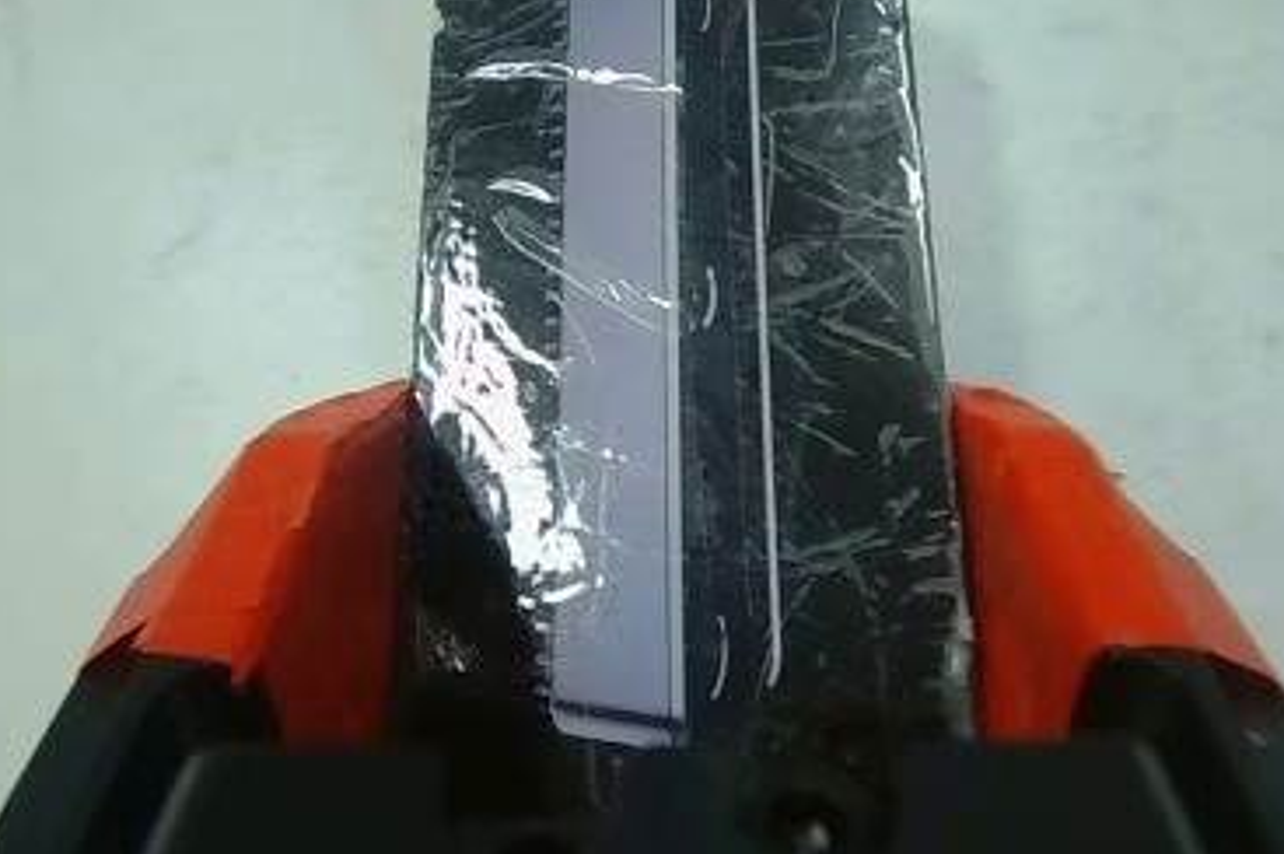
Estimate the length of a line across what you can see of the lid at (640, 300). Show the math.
Real span ≈ 5.6 cm
Edges: (422, 312), (928, 285)
Apparent span = √((928 − 422)² + (312 − 285)²) = 507 px
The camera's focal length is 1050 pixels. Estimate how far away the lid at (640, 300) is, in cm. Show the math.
Depth = focal length × real span ÷ apparent span = 1050 × 5.6 ÷ 507 = 11.6 cm
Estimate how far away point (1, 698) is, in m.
0.135
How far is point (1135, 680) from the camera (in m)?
0.078
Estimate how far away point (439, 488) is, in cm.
11.3
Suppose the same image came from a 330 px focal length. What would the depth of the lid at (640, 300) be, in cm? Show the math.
Depth = focal length × real span ÷ apparent span = 330 × 5.6 ÷ 507 = 3.6 cm
